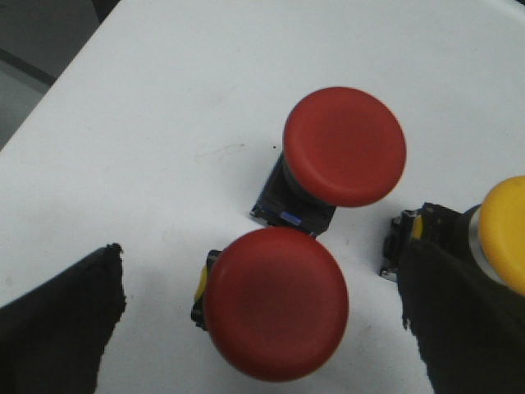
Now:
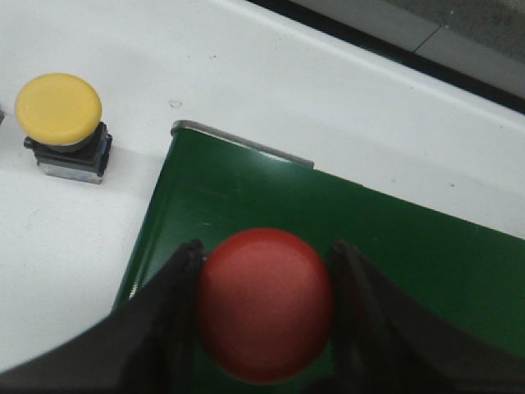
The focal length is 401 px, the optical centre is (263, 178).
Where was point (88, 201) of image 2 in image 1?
hidden
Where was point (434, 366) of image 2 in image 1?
on the gripper
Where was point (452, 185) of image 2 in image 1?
out of view
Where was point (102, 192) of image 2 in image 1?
hidden
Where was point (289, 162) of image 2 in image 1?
out of view
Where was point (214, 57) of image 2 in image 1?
out of view
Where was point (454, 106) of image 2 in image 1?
out of view
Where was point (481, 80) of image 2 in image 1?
out of view
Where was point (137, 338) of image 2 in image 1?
on the gripper
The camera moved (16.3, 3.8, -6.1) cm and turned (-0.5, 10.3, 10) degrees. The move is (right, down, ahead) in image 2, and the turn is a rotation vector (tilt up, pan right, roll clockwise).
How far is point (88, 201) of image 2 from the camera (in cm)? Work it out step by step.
Same point in image 1: hidden, so can't triangulate
Estimated depth ≈ 25.8 cm
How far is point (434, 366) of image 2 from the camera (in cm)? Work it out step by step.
Same point in image 1: it moves with the camera, so can't triangulate
Estimated depth ≈ 6.3 cm
